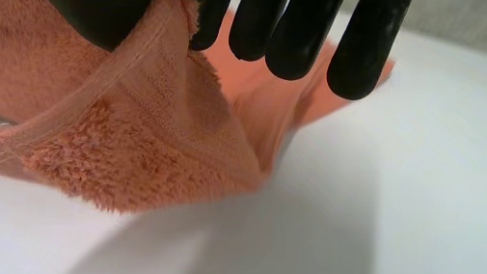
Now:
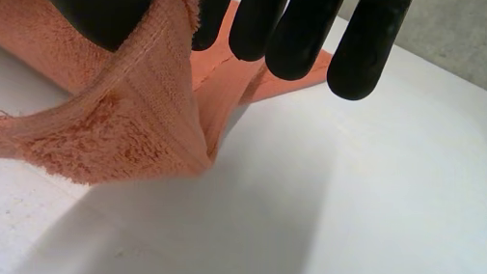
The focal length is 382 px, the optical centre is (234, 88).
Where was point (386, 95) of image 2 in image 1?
[436, 93]
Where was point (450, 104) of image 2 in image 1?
out of view
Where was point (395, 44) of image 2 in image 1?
[431, 38]
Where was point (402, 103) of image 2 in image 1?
[454, 98]
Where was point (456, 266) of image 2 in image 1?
out of view
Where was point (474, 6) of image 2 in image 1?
out of view
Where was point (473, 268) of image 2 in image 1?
out of view
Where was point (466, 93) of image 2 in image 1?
out of view
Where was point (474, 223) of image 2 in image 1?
out of view
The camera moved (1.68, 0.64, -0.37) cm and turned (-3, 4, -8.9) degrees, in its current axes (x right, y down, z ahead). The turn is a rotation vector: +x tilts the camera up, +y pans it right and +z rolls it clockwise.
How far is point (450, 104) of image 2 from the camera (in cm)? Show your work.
In image 1: out of view, so can't triangulate
Depth by eye ≈ 48.9 cm
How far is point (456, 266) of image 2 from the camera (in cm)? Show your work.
In image 1: out of view, so can't triangulate
Depth by eye ≈ 27.7 cm
